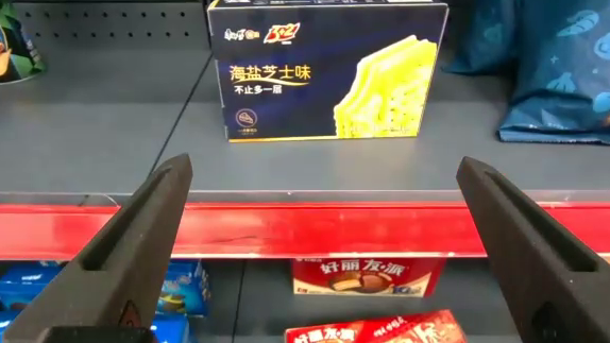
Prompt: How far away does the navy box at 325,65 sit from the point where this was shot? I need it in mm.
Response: 278

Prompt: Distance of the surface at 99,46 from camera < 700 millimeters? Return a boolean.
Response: True

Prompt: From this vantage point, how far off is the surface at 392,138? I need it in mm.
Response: 305

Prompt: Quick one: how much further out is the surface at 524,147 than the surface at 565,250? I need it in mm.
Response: 211

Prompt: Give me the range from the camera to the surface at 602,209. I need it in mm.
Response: 247

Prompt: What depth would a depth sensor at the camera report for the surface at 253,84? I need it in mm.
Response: 276

